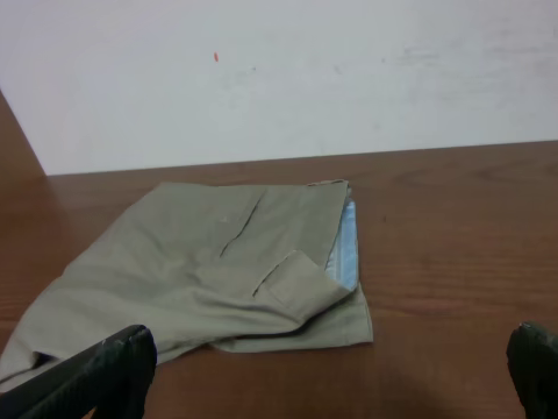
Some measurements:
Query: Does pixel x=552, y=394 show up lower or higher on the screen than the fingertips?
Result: Pixel x=552, y=394 is lower in the picture.
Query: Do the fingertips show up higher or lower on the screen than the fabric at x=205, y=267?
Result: In the shot, the fingertips appear lower than the fabric at x=205, y=267.
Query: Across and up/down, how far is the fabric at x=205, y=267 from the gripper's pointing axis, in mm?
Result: It's 120 mm left and 132 mm down.
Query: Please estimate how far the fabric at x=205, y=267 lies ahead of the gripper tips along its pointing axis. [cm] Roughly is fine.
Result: 22 cm or so.
